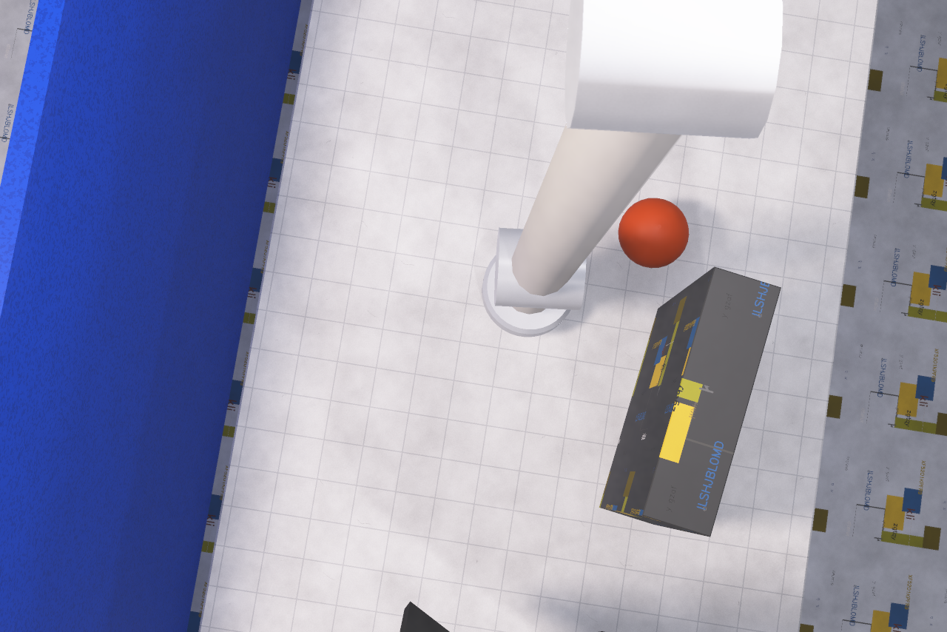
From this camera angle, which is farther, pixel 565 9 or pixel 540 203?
pixel 565 9

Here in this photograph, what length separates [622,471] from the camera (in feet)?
3.89

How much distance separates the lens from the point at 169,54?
4.540 feet

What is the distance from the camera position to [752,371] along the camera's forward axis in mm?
1024

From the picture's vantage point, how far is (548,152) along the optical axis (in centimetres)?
130.9

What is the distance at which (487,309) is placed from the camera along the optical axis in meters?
1.27

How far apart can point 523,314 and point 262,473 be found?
28.9 centimetres

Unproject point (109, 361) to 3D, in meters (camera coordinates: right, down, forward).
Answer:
(-0.366, 0.046, 1.342)

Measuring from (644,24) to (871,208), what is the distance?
1.81 m

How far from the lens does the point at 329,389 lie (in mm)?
1274

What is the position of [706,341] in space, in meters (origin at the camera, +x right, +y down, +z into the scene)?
(0.179, 0.020, 1.026)

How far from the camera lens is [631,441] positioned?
1189mm

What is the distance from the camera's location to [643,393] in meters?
1.21

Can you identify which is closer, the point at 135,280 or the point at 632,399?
the point at 632,399

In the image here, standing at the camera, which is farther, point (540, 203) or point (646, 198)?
point (646, 198)

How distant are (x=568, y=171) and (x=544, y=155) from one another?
628mm

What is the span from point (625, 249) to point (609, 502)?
0.24m
